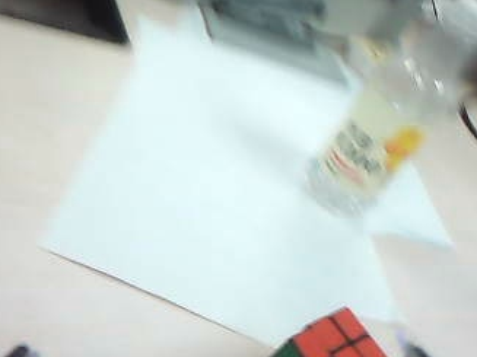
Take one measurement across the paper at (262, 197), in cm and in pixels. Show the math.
Actual size ≈ 23.1 cm
Edge pixels: (102, 129), (372, 245)
Apparent size = sqrt((372 - 102)^2 + (245 - 129)^2) = 294 px
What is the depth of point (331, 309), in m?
0.449
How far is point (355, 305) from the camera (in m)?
0.465
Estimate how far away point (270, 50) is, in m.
0.724
